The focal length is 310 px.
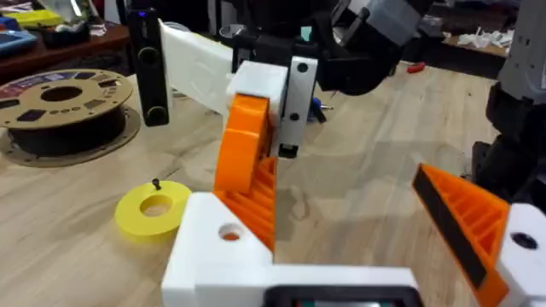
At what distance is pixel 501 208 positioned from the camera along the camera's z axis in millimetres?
160

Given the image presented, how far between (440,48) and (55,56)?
1900 mm

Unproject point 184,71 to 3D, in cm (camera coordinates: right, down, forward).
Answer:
(-7.9, -7.9, 28.6)

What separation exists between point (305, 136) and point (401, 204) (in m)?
0.193

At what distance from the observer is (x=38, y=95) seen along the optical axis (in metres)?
0.462

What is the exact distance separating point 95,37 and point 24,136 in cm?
97.9

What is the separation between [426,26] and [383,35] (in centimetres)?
167.3

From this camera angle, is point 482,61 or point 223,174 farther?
point 482,61

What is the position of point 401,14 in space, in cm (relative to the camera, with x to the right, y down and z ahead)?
(12.4, -13.5, 29.5)

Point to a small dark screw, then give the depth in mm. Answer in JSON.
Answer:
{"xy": [157, 183], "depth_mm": 381}

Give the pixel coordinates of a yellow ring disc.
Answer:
[155, 209]

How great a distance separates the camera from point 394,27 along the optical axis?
29.9 cm

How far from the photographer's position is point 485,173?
0.411m

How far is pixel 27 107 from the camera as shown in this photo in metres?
0.434

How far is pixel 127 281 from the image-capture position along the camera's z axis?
302 mm

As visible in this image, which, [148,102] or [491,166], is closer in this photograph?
[148,102]

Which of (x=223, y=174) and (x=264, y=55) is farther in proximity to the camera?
(x=264, y=55)

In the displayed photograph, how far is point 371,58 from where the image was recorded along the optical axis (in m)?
0.311

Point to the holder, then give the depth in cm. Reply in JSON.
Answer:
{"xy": [130, 211], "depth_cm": 35.5}

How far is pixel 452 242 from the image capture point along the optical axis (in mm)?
185
